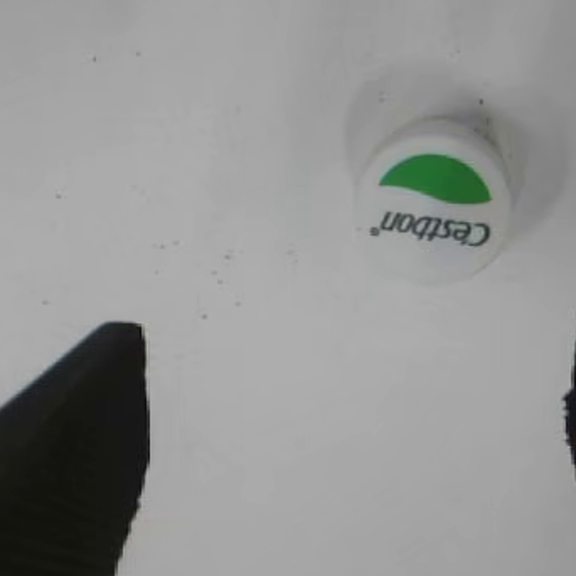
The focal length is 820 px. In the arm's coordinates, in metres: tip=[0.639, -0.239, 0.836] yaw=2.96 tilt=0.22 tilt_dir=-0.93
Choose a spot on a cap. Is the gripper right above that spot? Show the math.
Cap: at (433, 196)
Spot straight below the gripper: (395, 273)
Offset right in the picture ≈ 0.007 m
Offset up in the picture ≈ 0.017 m
Picture right, in the arm's axes = (cos(yaw), sin(yaw)) = (cos(2.96), sin(2.96)) = (-0.984, 0.181)
Picture up, in the arm's axes = (-sin(yaw), cos(yaw)) = (-0.181, -0.984)
Move = offset right * picture right + offset up * picture up = 0.007 * (-0.984, 0.181) + 0.017 * (-0.181, -0.984) = (-0.010, -0.015) m
Target = tip + move = (0.639, -0.239) + (-0.010, -0.015) = (0.629, -0.254) m
Length of the move = sqrt((-0.010)^2 + (-0.015)^2) = 0.018 m
Lined up (within 0.02 m)? 0.018 < 0.02, so yes
